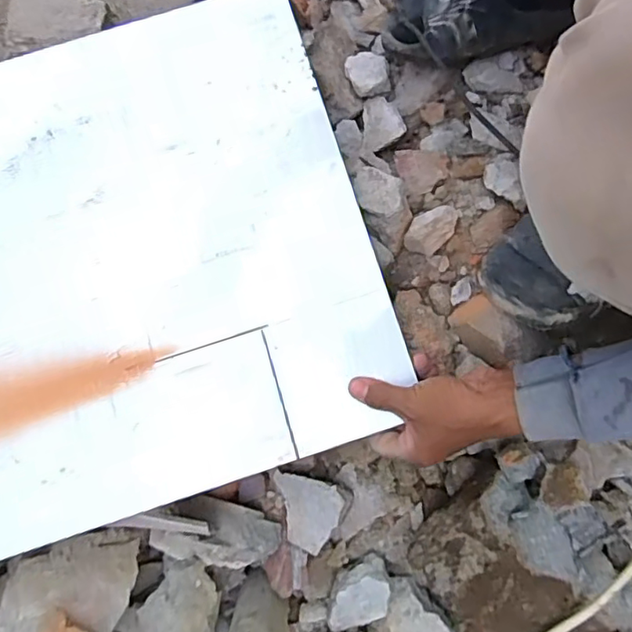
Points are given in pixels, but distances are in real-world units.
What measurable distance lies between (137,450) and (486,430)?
325 millimetres

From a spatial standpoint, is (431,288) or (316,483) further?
(316,483)

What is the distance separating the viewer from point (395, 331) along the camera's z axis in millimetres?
562

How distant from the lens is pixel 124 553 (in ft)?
2.21

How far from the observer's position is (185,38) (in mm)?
606

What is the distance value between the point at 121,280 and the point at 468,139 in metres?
0.41

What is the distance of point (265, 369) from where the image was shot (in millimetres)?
573

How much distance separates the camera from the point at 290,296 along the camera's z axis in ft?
1.89

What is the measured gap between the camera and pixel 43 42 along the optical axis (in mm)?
636

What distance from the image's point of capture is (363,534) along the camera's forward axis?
0.74 metres

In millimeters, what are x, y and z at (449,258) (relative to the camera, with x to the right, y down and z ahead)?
(147, -65, 613)

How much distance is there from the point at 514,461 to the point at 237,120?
45.9cm

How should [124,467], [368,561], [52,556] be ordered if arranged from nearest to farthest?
[124,467] < [52,556] < [368,561]

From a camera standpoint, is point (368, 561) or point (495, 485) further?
point (368, 561)

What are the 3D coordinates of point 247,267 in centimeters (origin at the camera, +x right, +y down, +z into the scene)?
(-6.8, -5.3, 58.1)

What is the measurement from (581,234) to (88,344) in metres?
0.52

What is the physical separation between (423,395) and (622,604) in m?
0.37

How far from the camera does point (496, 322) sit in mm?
586

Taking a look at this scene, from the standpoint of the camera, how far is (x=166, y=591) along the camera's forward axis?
0.68 m

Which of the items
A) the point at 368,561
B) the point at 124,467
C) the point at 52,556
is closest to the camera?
the point at 124,467

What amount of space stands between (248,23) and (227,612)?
70.0 cm

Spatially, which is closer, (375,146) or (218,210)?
(218,210)

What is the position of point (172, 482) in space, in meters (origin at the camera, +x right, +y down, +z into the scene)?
(-0.131, 0.148, 0.570)
